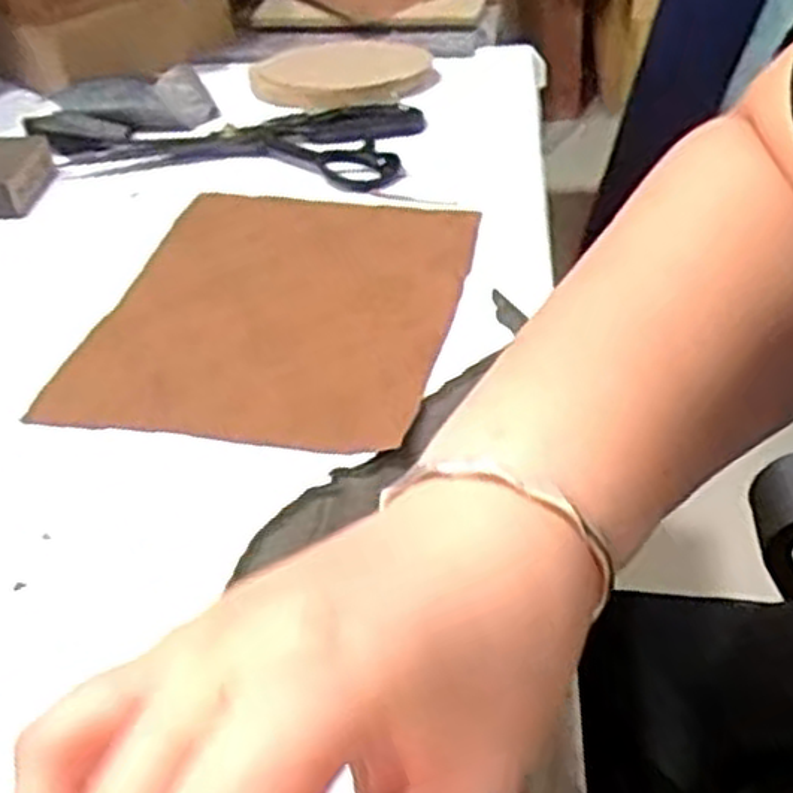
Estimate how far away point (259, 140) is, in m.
0.70
